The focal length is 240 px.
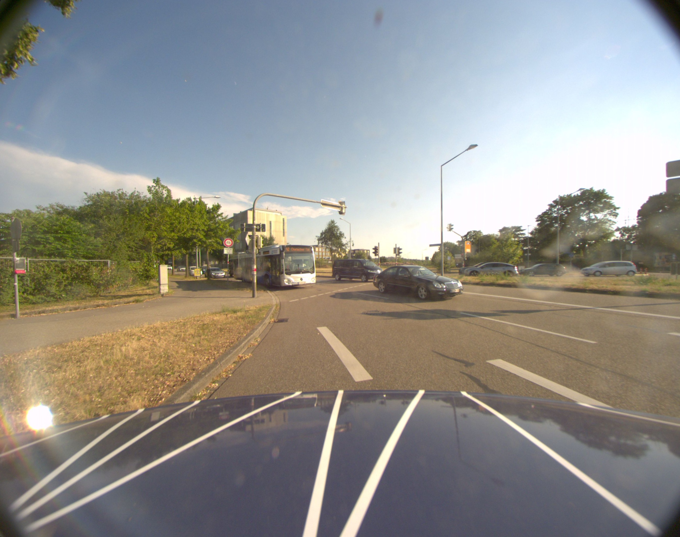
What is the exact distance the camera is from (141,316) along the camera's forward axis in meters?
7.93

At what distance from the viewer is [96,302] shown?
1083cm

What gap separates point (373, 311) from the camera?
887 cm

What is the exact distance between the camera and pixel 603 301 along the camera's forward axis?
943 centimetres

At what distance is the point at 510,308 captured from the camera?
28.3 ft

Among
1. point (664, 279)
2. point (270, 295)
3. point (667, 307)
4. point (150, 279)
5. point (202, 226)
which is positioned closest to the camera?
point (667, 307)

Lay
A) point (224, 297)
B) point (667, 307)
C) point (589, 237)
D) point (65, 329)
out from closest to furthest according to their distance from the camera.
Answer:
1. point (65, 329)
2. point (667, 307)
3. point (224, 297)
4. point (589, 237)

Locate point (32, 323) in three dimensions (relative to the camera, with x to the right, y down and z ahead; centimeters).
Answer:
(-872, 148, 673)

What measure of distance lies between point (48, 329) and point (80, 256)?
9.36m

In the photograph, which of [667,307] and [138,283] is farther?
[138,283]

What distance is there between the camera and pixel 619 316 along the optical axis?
708cm

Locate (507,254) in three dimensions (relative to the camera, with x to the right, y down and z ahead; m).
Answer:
(26.71, -2.70, 38.46)

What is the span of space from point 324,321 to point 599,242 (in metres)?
83.2

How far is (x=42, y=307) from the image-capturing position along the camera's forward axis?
967 centimetres

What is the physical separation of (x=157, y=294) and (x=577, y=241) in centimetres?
8788

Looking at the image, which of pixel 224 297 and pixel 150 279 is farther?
pixel 150 279

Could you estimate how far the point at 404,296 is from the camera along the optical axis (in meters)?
12.1

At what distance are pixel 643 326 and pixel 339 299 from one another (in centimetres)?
952

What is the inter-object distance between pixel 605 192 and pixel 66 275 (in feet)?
296

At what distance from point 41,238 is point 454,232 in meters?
33.7

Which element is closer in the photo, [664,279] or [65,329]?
[65,329]

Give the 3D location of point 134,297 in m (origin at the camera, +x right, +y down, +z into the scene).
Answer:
(-10.48, 1.33, 12.08)

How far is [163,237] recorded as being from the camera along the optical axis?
62.4 feet
